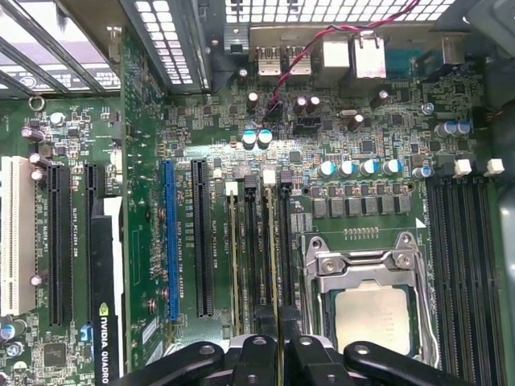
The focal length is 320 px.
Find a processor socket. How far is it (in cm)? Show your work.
Location: (370, 317)
Endpoints: (335, 317), (409, 317)
Size in pixels = 409 - 335 = 74 px
True size ~ 4.4 cm
Distance from the camera = focal length * true size / size in pixels = 320 * 4.4 / 74 = 19.0 cm
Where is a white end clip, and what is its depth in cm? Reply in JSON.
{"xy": [270, 176], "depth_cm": 17.6}
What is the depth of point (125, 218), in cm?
11.9
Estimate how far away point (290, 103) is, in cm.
19.8
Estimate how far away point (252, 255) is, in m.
0.188
